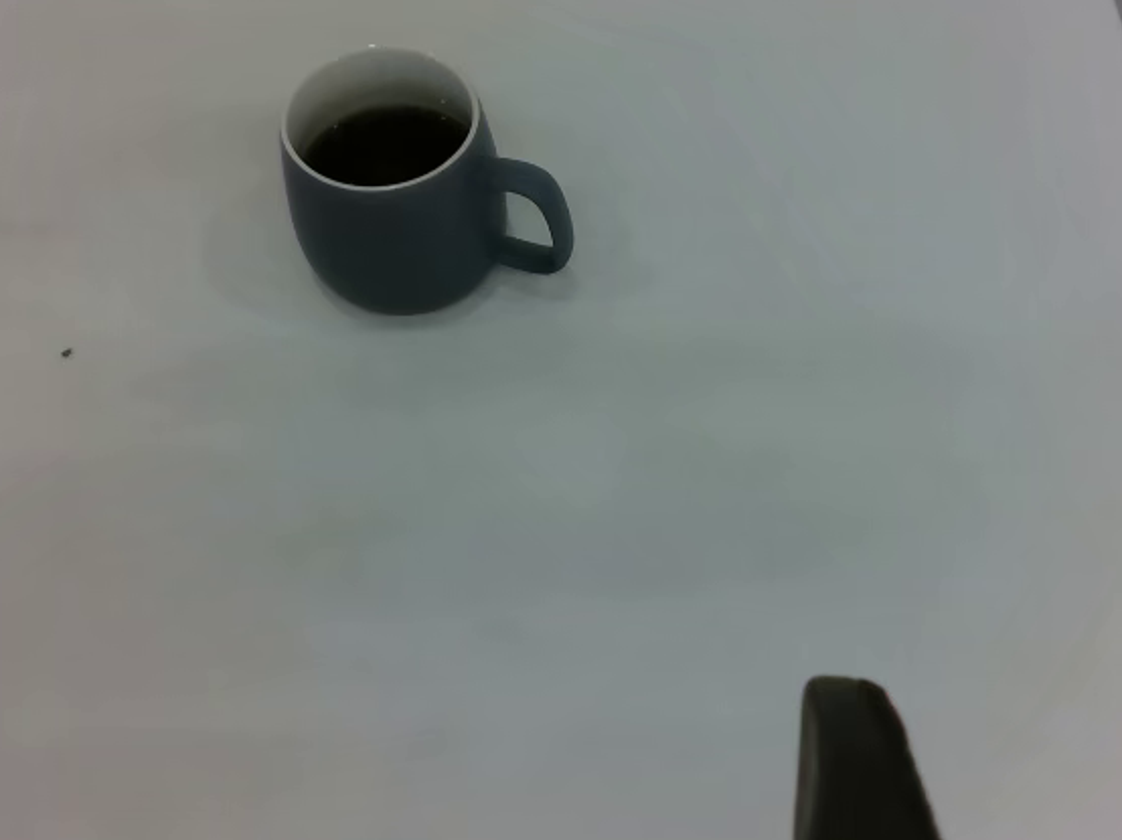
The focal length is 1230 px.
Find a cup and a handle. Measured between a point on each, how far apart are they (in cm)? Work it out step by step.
Cup: at (406, 245), depth ≈ 51.4 cm
Handle: at (523, 179), depth ≈ 53.7 cm
Difference in the image plane ≈ 5.8 cm
Depth difference = 53.7 − 51.4 = 2.3 cm
Straight-line distance = √(difference in the image plane² + depth difference²) = √(5.8² + 2.3²) = 6.2 cm
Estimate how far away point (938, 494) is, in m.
0.519
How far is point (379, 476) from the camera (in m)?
0.517
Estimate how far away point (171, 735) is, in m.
0.466
